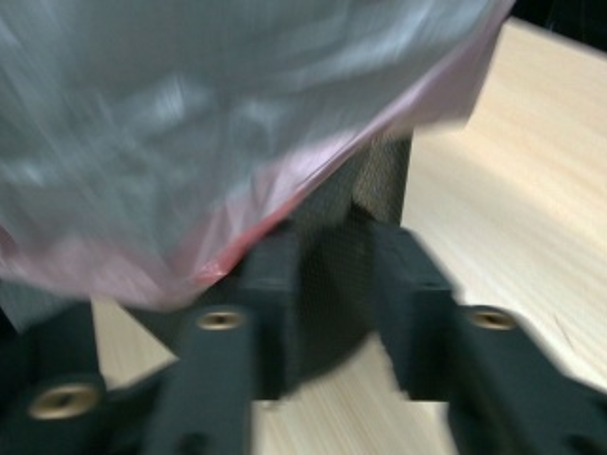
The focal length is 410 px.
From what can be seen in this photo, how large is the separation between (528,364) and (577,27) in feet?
6.315

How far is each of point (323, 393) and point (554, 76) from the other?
0.432 meters

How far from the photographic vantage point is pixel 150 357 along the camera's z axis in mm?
298

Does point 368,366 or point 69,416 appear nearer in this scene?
point 69,416

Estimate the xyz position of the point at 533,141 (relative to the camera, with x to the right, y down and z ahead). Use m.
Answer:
(0.220, -0.082, 0.396)

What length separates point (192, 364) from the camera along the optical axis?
6.3 cm

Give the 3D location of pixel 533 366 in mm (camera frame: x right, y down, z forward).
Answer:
(35, 21, 62)

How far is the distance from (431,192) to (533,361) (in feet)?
1.054

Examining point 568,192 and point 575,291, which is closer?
point 575,291

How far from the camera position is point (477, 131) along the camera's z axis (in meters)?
0.418

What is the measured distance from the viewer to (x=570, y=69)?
1.542 feet

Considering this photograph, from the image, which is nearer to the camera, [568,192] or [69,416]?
[69,416]

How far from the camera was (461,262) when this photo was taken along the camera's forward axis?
317mm

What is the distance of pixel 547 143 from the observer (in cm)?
39.2

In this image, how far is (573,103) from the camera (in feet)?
1.403

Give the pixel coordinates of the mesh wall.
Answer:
(376, 179)

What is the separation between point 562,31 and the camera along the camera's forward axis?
62.23 inches

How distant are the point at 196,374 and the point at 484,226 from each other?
322 mm
